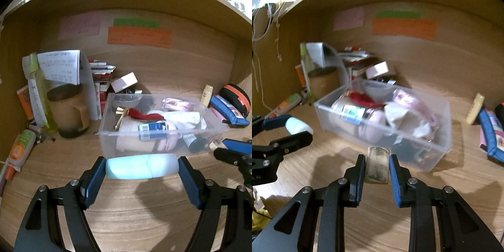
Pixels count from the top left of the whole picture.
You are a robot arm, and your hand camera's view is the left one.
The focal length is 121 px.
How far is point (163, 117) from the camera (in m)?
0.234
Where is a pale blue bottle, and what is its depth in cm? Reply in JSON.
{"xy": [142, 166], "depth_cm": 10.9}
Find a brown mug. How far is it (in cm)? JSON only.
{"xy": [70, 112], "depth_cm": 21.6}
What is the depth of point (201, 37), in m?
0.315
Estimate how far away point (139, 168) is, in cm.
10.8
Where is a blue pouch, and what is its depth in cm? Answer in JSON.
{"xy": [229, 110], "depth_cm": 33.7}
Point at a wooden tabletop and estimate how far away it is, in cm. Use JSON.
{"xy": [152, 212], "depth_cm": 14.8}
